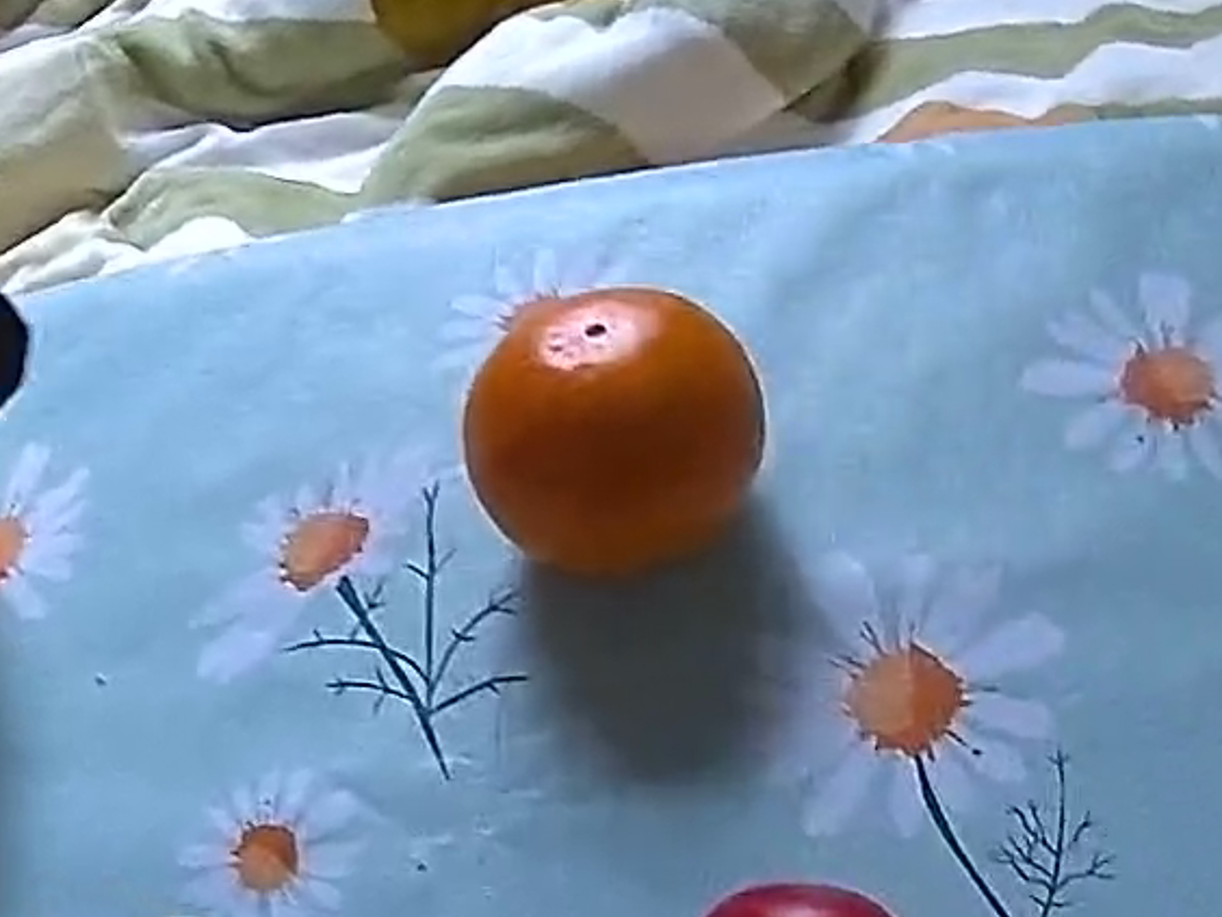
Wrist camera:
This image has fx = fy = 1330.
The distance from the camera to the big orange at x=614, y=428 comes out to nine inches.
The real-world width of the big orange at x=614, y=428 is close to two inches.
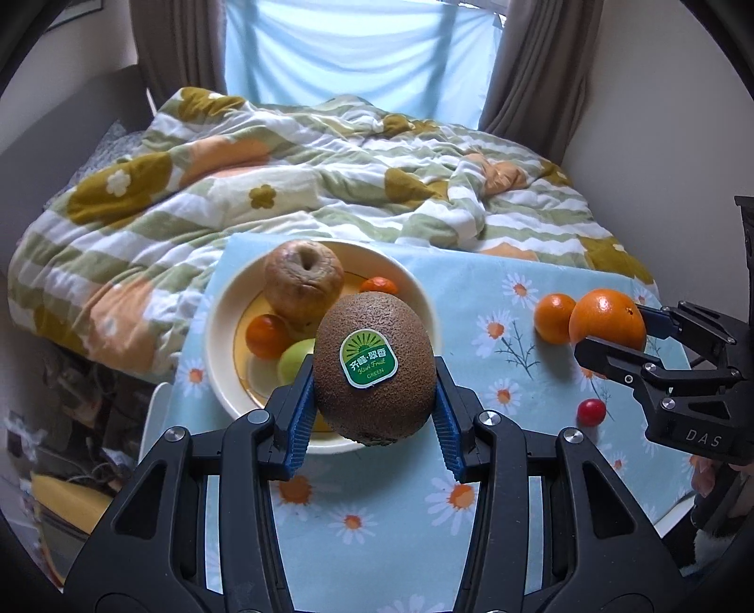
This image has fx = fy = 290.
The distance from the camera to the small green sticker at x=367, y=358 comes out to four inches.
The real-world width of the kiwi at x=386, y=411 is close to two inches.
